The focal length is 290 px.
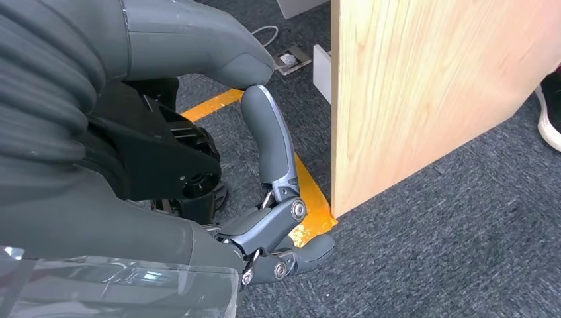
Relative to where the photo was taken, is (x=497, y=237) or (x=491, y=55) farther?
(x=497, y=237)

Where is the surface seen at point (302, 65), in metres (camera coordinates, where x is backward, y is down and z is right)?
(-1.116, -0.382, 0.090)

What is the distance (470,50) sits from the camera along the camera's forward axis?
0.448 m

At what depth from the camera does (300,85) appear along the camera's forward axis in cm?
106.0

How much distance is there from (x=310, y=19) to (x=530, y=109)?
2.942 ft

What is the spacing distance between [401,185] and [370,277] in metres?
0.270

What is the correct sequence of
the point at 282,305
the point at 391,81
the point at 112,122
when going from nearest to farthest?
the point at 112,122 → the point at 391,81 → the point at 282,305

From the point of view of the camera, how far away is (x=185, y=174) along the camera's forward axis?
0.348 metres

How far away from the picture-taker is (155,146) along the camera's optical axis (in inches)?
11.23

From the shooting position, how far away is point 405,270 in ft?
2.279

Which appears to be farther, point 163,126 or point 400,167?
point 400,167

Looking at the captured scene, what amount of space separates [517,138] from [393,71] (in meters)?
0.703

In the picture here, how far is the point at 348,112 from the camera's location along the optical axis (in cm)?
42.0

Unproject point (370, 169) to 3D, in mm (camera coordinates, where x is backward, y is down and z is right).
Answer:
(-629, 15, 200)

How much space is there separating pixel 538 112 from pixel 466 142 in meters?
0.270

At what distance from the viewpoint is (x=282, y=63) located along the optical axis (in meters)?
1.137

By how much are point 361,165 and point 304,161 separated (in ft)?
1.034

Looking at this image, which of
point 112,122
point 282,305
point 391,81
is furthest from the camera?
point 282,305

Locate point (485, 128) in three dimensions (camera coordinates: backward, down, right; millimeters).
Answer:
(-832, -99, 608)

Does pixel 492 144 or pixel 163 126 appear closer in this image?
pixel 163 126

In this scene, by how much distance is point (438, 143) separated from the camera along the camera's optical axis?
0.721m

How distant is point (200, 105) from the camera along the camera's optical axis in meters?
1.080

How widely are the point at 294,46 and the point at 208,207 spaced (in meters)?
0.946
